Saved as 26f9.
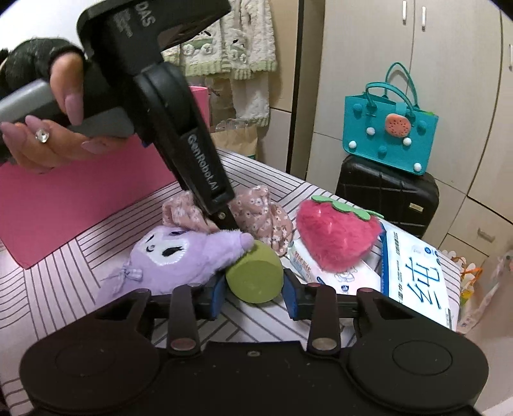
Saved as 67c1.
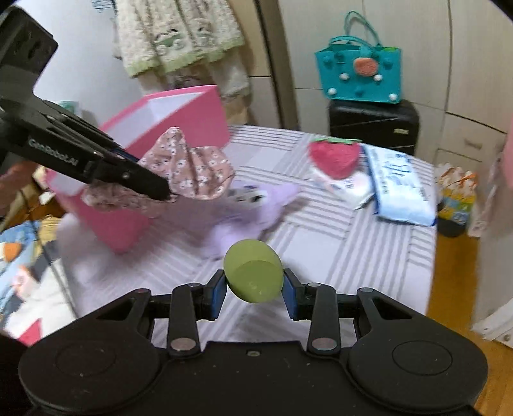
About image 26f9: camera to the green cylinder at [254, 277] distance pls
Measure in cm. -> 14 cm
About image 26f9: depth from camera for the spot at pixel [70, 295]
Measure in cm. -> 14 cm
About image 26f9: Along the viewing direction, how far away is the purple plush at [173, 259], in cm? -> 13 cm
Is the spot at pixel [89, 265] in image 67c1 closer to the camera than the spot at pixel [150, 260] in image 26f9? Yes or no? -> No
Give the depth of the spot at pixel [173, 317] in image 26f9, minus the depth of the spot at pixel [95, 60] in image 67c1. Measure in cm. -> -84 cm
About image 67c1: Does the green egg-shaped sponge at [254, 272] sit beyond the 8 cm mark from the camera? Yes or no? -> Yes
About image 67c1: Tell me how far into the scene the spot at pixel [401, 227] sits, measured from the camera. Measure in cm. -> 22 cm
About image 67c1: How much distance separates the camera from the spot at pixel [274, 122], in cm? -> 126 cm
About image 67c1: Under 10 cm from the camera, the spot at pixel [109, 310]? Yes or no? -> Yes
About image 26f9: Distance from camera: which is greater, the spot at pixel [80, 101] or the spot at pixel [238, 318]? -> The spot at pixel [238, 318]
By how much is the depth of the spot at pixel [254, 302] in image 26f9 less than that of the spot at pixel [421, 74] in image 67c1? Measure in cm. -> 46 cm
